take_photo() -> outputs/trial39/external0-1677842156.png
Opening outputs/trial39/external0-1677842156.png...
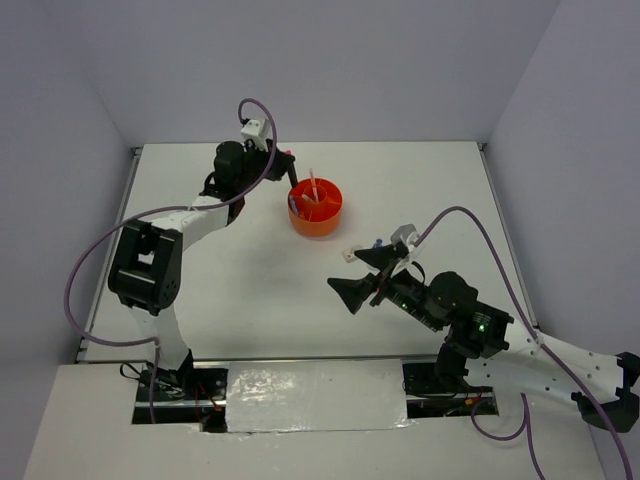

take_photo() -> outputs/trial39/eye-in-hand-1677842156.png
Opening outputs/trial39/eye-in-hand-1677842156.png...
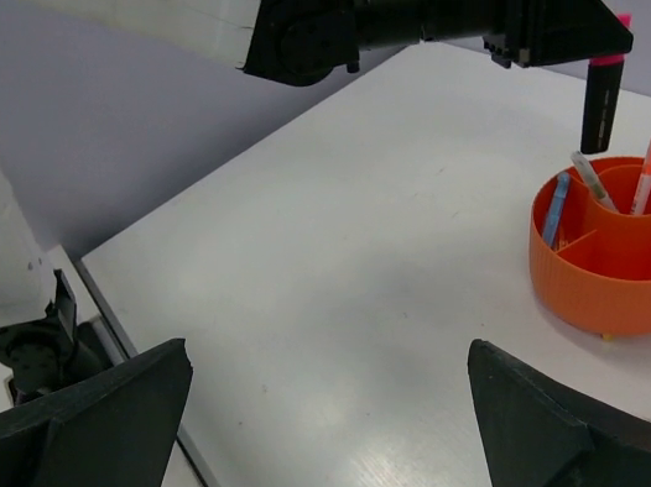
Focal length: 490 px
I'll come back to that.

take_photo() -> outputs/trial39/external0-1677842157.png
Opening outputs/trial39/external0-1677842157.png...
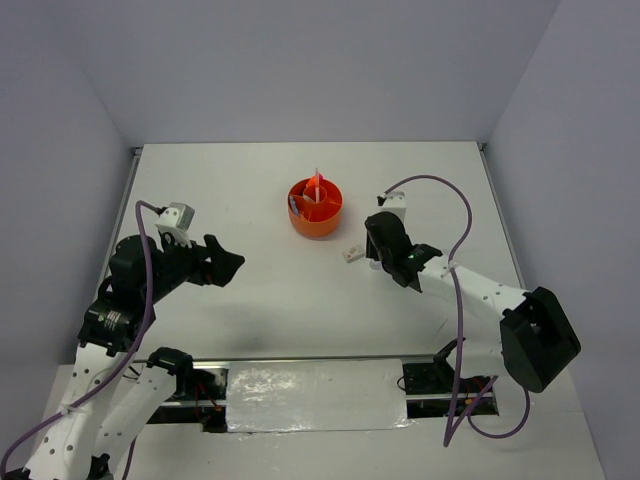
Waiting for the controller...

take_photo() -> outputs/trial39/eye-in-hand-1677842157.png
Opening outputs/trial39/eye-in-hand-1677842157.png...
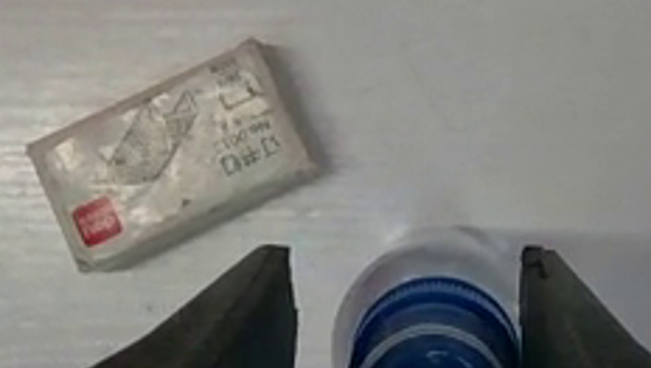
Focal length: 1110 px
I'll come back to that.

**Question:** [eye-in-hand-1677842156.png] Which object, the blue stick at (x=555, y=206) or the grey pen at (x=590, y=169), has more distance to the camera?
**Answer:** The blue stick

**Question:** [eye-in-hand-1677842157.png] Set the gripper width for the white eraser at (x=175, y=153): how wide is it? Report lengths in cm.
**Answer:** 3.1 cm

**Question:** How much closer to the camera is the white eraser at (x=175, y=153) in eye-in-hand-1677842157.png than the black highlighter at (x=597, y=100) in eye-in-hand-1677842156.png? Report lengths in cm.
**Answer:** 16.0 cm

